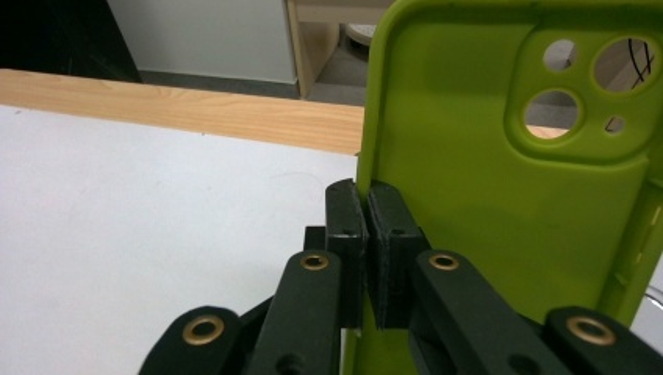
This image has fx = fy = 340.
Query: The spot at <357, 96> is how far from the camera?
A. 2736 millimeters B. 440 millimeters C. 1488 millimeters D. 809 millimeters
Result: C.
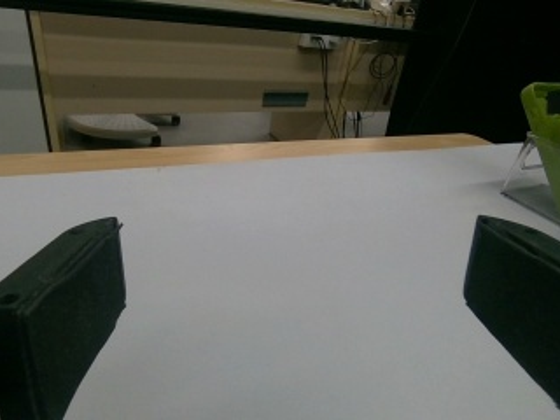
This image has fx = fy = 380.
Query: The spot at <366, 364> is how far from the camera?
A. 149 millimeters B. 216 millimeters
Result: B.
